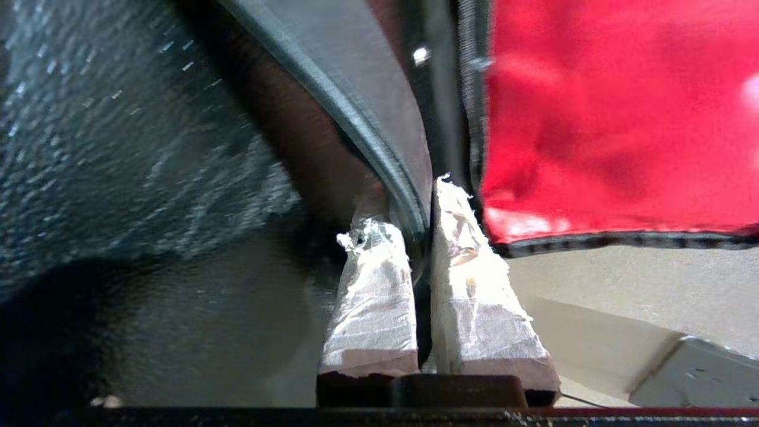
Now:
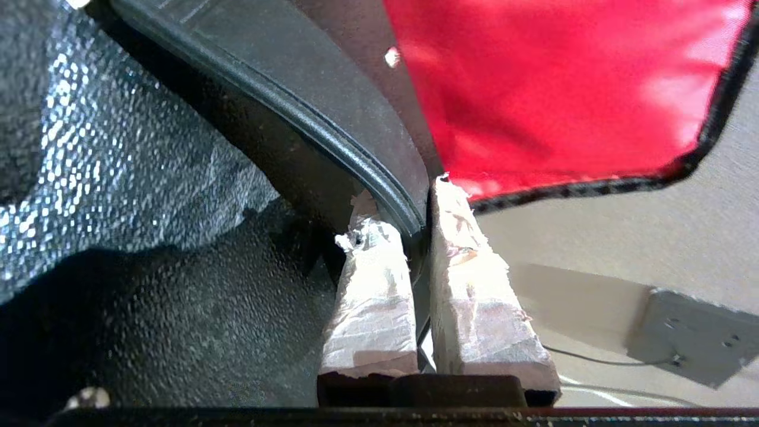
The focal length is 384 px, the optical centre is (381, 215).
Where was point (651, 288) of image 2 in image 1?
[680, 335]
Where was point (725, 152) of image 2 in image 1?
out of view
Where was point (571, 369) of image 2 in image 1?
hidden
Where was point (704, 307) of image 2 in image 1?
[732, 360]
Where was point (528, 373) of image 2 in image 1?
on the gripper
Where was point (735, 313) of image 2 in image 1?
out of view
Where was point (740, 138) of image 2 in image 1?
out of view
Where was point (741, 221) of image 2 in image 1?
out of view
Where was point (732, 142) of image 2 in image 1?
out of view
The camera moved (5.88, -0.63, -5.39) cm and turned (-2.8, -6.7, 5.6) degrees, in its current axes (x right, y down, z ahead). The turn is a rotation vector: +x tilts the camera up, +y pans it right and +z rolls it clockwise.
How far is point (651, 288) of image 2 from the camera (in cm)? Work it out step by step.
Match in image 1: (680, 335)
Lens distortion: small
Without the rotation = (680, 335) rotated by (2.8, 6.7, -5.6) degrees = (766, 292)
Disparity in x = 766 − 651 = 115 px
Pixels from centre = 766 − 381 = 385 px
Depth = (focal length × move right − pixels from centre × move ahead) / disparity = (384 × 5.88 − 385 × (-5.39)) / 115 = (2257.92 − (-2075.15)) / 115 = 4333.07 / 115 = 37.7 cm
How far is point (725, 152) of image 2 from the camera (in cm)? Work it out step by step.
Match in image 1: out of view, so can't triangulate
Estimated depth ≈ 24.5 cm
